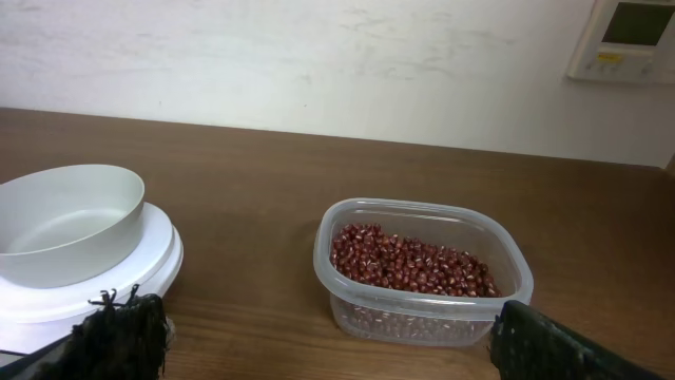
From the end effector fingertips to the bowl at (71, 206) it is 0.327 meters.
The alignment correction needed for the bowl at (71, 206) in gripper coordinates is 0.244 meters left and 0.073 meters down.
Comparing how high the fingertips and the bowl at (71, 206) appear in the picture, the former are lower.
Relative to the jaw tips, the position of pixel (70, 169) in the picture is higher.
